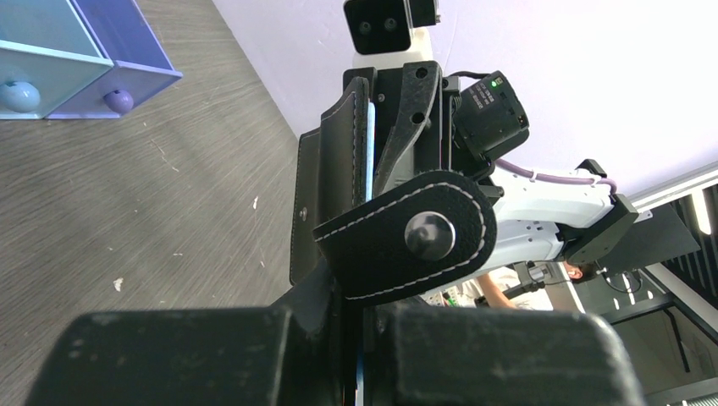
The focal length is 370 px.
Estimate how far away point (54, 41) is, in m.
0.242
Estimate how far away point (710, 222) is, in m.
3.214
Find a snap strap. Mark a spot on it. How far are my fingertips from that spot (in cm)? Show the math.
Where the fingertips would meet: at (351, 249), depth ≈ 14.9 cm
Snap strap: at (423, 237), depth ≈ 6.9 cm
Ahead = object depth − fingertip depth = 6.9 − 14.9 = -8.0 cm
Right of the fingertips ≈ 1.5 cm
Down from the fingertips ≈ -1.2 cm
Total distance = √(ahead² + right² + down²) = √((-8.0)² + 1.5² + (-1.2)²) = 8.2 cm
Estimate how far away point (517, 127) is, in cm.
30.0
